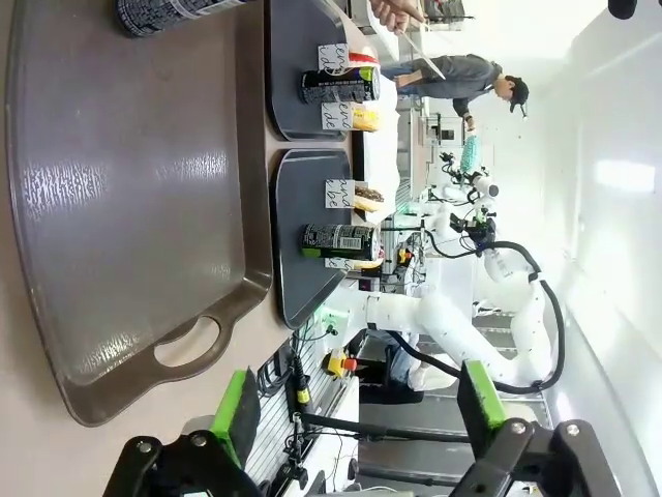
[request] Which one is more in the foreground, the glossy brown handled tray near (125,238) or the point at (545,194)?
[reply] glossy brown handled tray near (125,238)
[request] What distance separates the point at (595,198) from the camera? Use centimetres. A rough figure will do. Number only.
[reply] 307
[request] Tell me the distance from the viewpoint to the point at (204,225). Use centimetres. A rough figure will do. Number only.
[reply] 34
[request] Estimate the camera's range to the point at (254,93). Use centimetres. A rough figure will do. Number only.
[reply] 37
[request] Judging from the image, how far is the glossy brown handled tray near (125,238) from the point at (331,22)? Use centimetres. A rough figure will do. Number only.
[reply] 57
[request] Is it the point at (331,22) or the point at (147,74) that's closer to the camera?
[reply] point at (147,74)
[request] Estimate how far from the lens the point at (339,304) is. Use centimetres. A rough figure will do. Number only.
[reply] 111
